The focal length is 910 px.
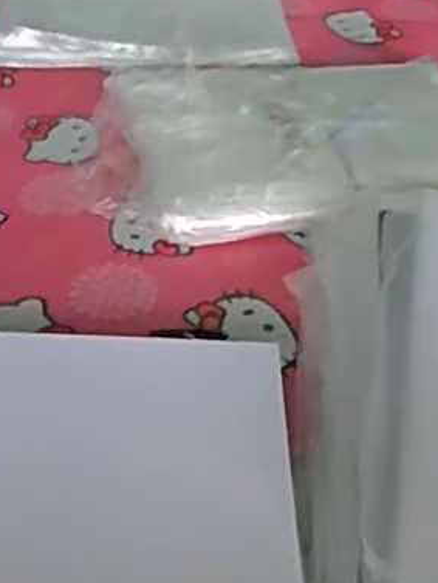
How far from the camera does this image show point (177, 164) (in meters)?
0.77

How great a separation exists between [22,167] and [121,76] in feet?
0.44

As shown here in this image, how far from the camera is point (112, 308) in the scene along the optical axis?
2.275 ft

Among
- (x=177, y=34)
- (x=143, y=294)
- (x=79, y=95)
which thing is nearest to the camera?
(x=143, y=294)

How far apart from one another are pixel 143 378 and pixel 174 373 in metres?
0.02

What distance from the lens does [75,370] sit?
0.60 metres

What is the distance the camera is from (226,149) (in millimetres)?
783

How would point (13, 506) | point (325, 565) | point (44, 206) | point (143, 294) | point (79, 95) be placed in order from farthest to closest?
point (79, 95), point (44, 206), point (143, 294), point (13, 506), point (325, 565)

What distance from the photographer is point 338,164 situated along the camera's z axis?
0.78 m

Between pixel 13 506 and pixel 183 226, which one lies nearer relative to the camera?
pixel 13 506

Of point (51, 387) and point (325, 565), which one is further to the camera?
point (51, 387)

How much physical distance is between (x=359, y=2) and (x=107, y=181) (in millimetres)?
522

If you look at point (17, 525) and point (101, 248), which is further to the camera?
point (101, 248)

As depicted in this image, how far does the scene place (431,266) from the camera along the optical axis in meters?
0.67

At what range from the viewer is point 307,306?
0.68m

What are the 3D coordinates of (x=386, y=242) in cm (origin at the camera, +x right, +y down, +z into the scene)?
(12.6, -3.8, 69.0)

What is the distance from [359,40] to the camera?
1.05 meters

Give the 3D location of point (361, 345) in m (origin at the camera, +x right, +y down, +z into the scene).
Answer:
(0.096, 0.036, 0.616)

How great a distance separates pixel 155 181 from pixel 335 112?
0.20m

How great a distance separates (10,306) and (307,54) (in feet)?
1.61

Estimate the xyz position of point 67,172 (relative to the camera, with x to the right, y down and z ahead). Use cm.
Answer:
(-13.7, -10.8, 81.7)

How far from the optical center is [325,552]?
51.4 cm

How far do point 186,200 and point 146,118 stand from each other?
0.11m
